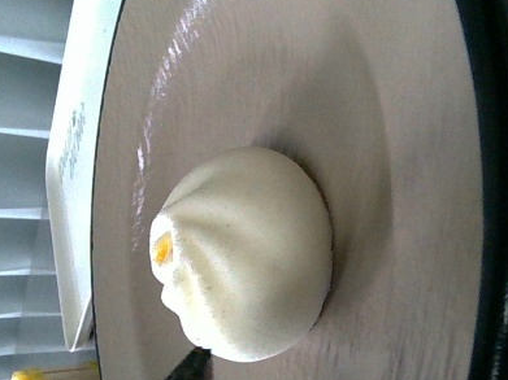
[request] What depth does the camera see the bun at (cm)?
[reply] 12.1
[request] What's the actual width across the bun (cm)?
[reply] 4.5
